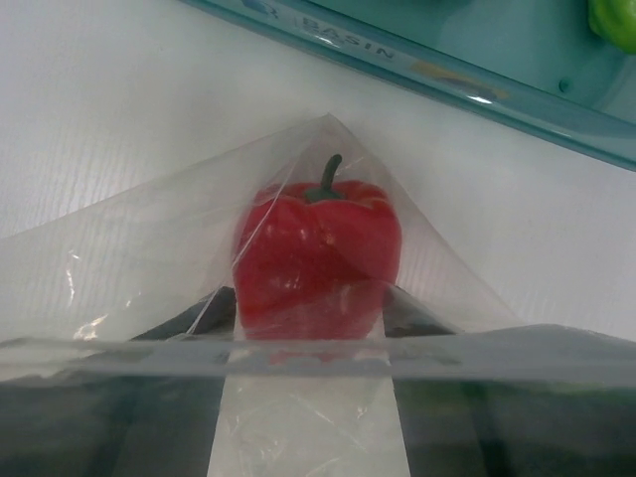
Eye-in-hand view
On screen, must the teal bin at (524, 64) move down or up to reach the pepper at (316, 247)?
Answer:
Down
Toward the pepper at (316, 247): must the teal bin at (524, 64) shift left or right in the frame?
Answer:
Left
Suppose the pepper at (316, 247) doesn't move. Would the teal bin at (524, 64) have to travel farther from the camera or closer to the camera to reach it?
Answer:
Closer
